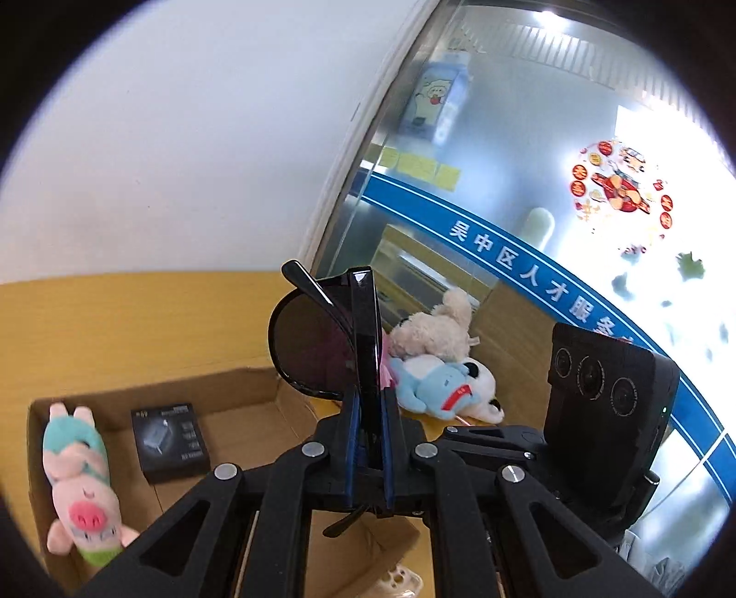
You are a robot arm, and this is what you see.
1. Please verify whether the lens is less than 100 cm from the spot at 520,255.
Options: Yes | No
Yes
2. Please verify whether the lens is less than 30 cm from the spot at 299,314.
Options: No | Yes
Yes
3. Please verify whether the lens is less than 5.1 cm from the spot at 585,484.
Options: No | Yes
No
